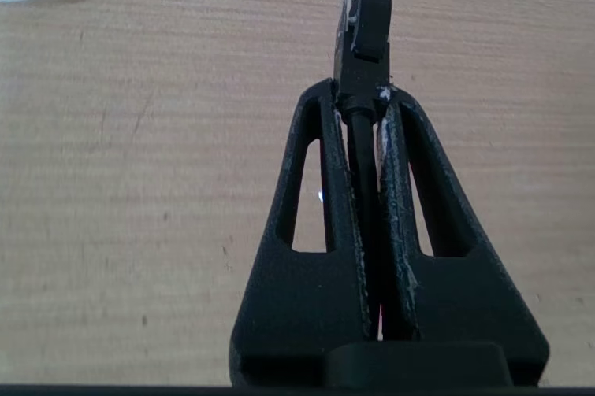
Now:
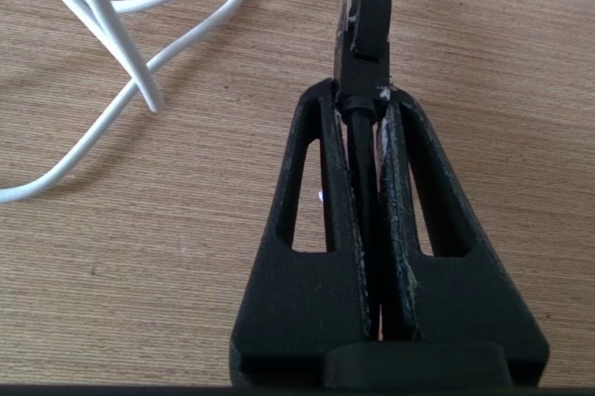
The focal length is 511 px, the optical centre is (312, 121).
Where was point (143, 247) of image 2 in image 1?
[106, 26]
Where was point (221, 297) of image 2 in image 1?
[152, 48]
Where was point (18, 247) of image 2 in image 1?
[37, 28]
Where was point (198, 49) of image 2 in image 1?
out of view
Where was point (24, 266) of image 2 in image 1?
[42, 36]
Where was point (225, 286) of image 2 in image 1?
[154, 43]
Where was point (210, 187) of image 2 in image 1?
out of view
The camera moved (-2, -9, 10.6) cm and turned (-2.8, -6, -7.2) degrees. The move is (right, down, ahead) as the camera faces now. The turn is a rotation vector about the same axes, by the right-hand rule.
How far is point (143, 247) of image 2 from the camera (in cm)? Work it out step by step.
Same point in image 1: (106, 26)
Lens distortion: small
With the camera's turn undone = (106, 26) rotated by (2.8, 6, 7.2) degrees = (178, -18)
Shift in y = -18 − 247 = -265 px
Pixels from centre = -18 − 121 = -139 px
Depth = (focal length × move down − pixels from centre × move ahead) ÷ shift = (511 × (-9) − (-139) × 10.6) ÷ (-265) = (-4599 − (-1473.4)) ÷ (-265) = -3125.6 ÷ (-265) = 11.8 cm
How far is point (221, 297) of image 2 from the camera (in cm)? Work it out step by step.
Same point in image 1: (152, 48)
Lens distortion: small
With the camera's turn undone = (152, 48) rotated by (2.8, 6, 7.2) degrees = (219, 9)
Shift in y = 9 − 297 = -288 px
Pixels from centre = 9 − 121 = -112 px
Depth = (focal length × move down − pixels from centre × move ahead) ÷ shift = (511 × (-9) − (-112) × 10.6) ÷ (-288) = (-4599 − (-1187.2)) ÷ (-288) = -3411.8 ÷ (-288) = 11.8 cm
